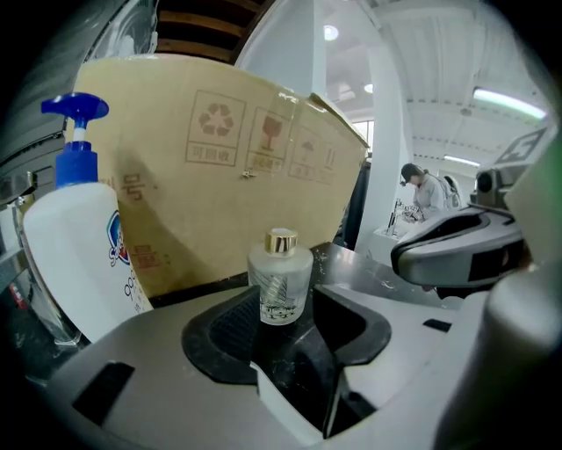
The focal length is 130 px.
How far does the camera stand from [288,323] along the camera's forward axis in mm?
124

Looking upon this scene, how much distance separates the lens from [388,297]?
6.06 inches

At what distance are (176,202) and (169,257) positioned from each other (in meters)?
0.067

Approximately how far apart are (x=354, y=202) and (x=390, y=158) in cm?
51.6

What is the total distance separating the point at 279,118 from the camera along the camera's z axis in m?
0.130

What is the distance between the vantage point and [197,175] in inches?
4.38

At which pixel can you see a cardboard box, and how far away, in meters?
[219,176], 0.124 meters

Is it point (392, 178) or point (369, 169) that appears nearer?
point (392, 178)

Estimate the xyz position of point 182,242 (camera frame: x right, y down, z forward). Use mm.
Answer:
(-113, 21, 127)

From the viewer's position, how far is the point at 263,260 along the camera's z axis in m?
0.112

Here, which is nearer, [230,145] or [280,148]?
[230,145]

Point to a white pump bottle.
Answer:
(74,237)

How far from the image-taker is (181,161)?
9.7cm

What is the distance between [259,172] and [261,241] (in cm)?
10.0

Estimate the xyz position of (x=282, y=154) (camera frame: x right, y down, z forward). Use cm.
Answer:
(-0.1, -8.7, 15.4)

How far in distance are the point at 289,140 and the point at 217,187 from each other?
0.104 metres

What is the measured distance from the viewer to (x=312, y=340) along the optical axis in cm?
10.5

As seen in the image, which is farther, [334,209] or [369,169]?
[369,169]

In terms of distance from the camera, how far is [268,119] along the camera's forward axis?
0.124 metres
